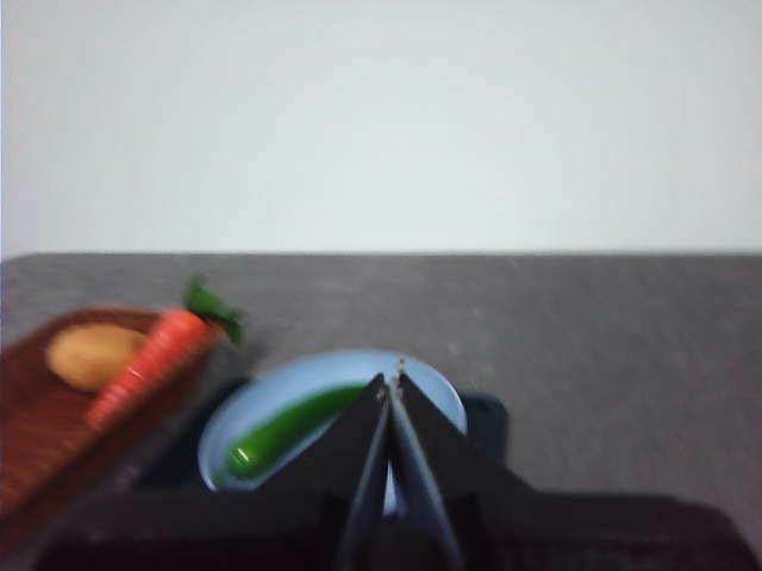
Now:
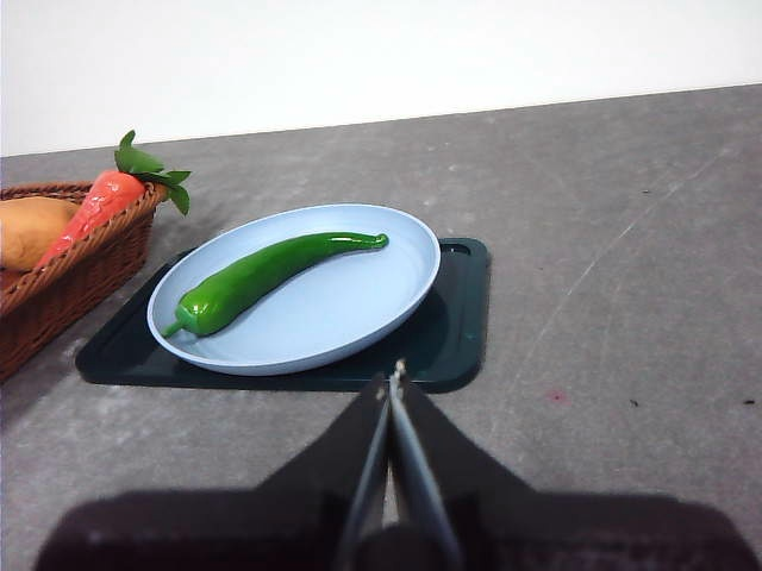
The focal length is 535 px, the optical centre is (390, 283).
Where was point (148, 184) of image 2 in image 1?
[207, 321]
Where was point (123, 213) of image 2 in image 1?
[185, 351]
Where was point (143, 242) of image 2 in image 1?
[196, 371]
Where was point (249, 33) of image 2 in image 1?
[304, 174]
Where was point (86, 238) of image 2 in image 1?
[153, 377]
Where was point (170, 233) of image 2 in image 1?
[219, 358]
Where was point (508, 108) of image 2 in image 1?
[531, 253]
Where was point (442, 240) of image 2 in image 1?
[464, 395]
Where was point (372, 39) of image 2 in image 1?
[411, 187]
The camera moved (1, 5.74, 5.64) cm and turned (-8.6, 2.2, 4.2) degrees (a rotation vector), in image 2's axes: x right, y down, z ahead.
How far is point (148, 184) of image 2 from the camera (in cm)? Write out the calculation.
Match in image 1: (207, 321)
Lens distortion: small
Corrected for the turn = (207, 321) rotated by (8.6, -2.2, -4.2) degrees = (184, 255)
Disparity in y = 255 - 184 = 71 px
Pixels from centre = 255 - 283 = -28 px
Depth = (focal length * move down - pixels from centre * move ahead) / disparity = (535 * 5.74 - (-28) * 5.64) / 71 = (3070.9 - (-157.92)) / 71 = 3228.82 / 71 = 45.5 cm
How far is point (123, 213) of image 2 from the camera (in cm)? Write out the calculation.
Match in image 1: (185, 351)
Lens distortion: small
Corrected for the turn = (185, 351) rotated by (8.6, -2.2, -4.2) degrees = (166, 286)
Disparity in y = 286 - 213 = 73 px
Pixels from centre = 286 - 283 = 3 px
Depth = (focal length * move down - pixels from centre * move ahead) / disparity = (535 * 5.74 - 3 * 5.64) / 73 = (3070.9 - 16.92) / 73 = 3053.98 / 73 = 41.8 cm
